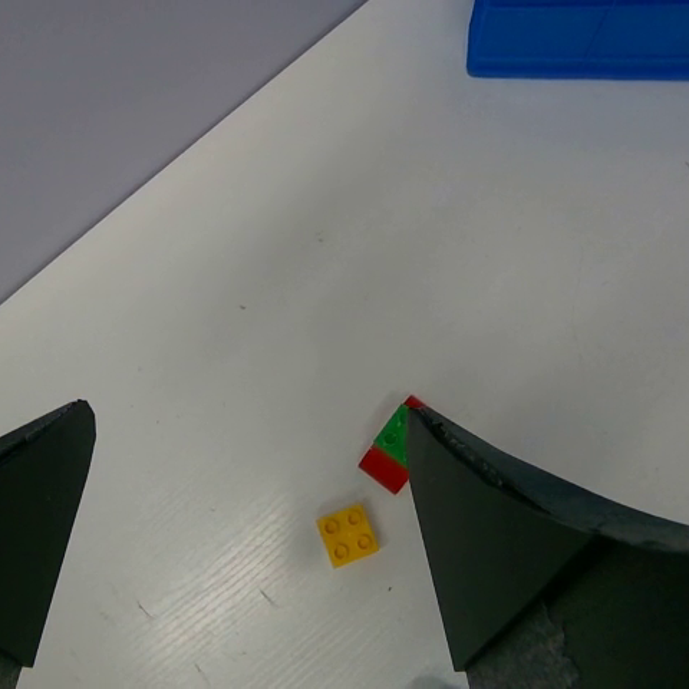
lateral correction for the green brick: right
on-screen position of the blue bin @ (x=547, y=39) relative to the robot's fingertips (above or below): above
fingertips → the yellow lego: 240 mm
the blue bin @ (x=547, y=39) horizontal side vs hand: right
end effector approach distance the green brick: 99 mm
